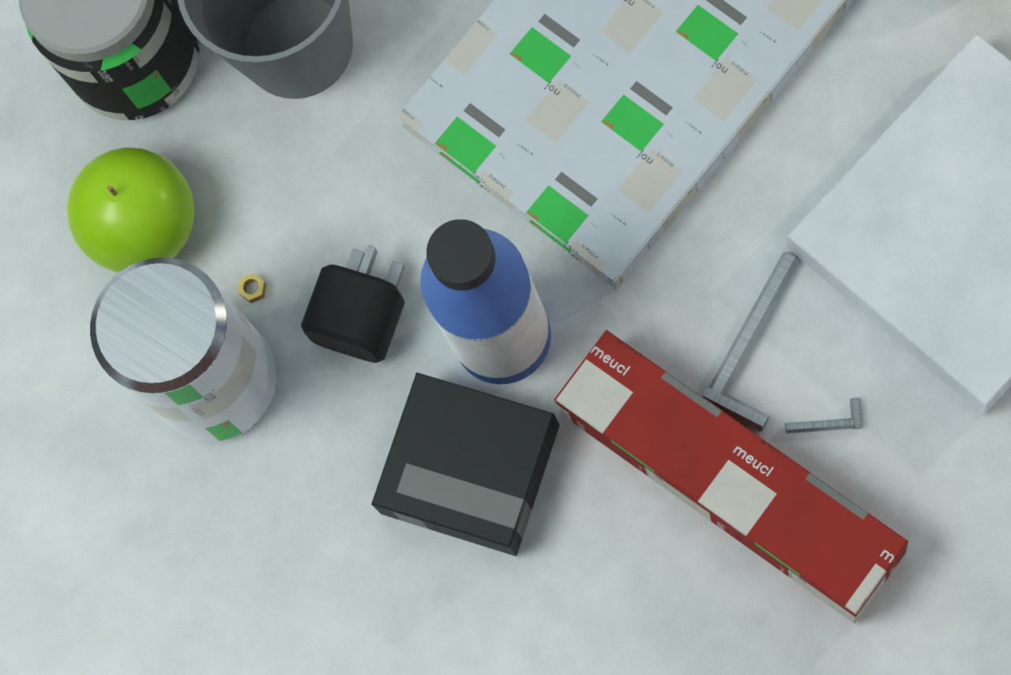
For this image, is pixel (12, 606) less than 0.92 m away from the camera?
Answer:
nope
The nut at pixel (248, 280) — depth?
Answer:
Depth: 1.29 m.
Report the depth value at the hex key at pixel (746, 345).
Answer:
The camera is 1.25 m from the hex key at pixel (746, 345).
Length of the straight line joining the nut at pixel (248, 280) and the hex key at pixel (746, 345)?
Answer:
I get 0.26 m.
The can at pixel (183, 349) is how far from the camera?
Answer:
It's 1.17 m away.
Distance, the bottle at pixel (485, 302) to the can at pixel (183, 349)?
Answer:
The distance is about 0.14 m.
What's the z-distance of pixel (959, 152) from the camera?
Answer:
1.25 m, roughly.
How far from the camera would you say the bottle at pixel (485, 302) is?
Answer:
Estimated at 1.15 m.
